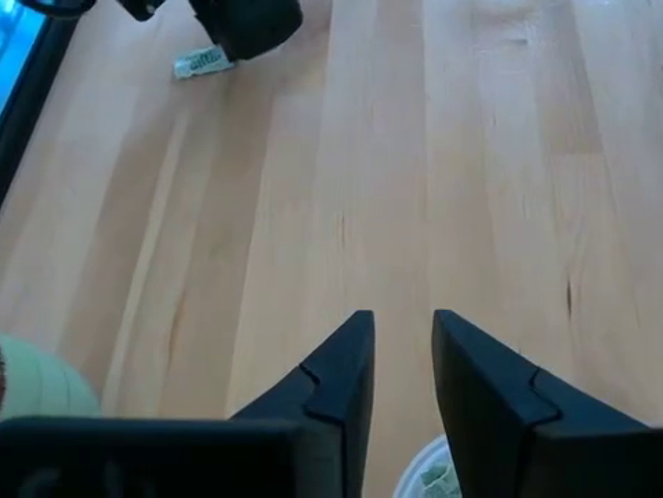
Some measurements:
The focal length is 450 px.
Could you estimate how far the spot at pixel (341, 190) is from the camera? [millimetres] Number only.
373

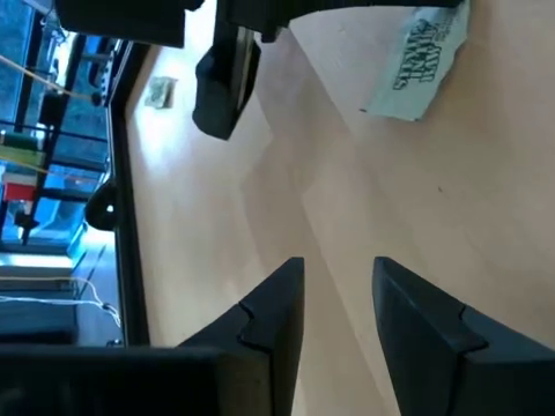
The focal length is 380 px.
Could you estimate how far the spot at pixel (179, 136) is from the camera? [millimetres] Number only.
371

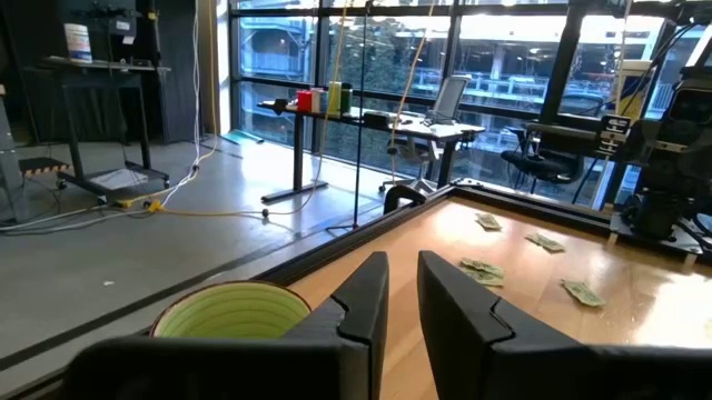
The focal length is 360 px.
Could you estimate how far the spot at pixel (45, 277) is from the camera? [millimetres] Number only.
1685

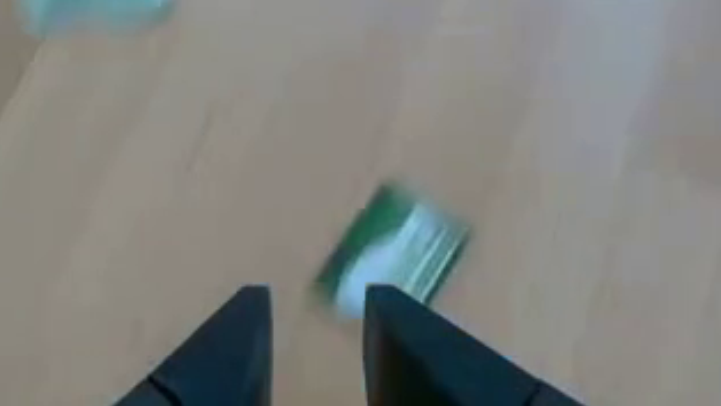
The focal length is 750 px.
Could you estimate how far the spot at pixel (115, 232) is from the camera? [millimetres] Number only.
261

